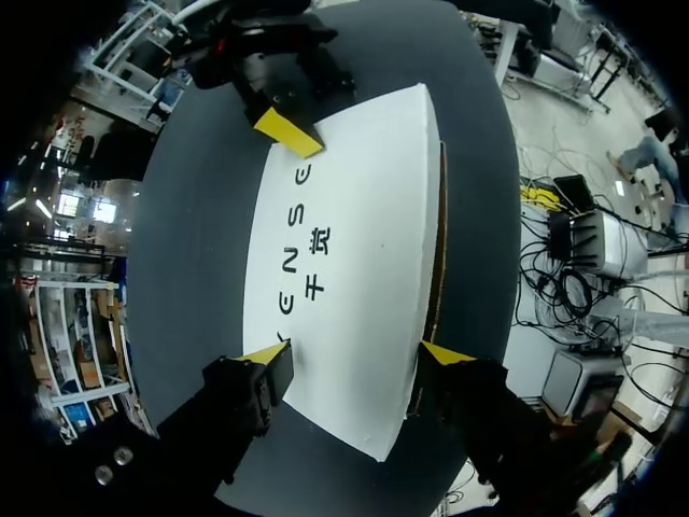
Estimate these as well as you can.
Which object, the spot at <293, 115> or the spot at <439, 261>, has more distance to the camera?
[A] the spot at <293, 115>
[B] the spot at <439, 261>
B

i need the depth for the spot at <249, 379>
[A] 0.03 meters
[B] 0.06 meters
B

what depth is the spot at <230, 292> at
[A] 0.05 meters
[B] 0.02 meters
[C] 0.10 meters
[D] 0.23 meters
D

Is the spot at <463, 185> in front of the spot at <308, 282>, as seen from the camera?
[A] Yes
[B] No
B

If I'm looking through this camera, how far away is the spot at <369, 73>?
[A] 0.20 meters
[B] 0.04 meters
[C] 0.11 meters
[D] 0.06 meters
A

